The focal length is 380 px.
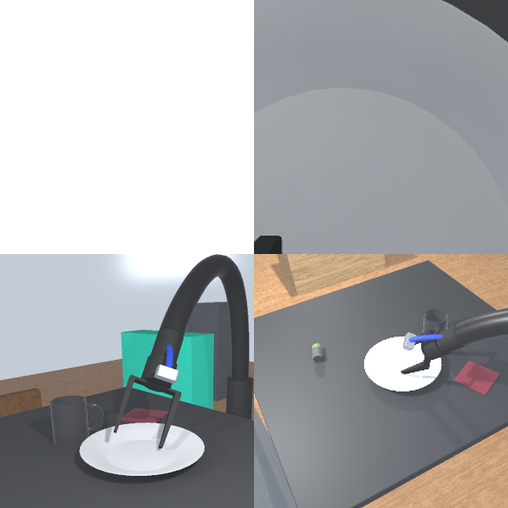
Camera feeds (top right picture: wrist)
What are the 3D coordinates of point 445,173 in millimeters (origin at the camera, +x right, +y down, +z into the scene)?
(30, 21, 172)

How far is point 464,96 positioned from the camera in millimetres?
189

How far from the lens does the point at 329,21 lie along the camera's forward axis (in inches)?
6.75

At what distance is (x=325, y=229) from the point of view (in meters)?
0.143

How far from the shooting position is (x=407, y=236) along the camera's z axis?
0.153 meters

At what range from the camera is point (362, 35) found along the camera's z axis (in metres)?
0.178

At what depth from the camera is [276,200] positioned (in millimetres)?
141

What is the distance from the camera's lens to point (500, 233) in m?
0.169

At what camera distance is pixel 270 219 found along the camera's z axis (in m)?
0.137

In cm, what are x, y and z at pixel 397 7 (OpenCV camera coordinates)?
(0.8, -5.8, 18.3)

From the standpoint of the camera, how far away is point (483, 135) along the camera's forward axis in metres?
0.186
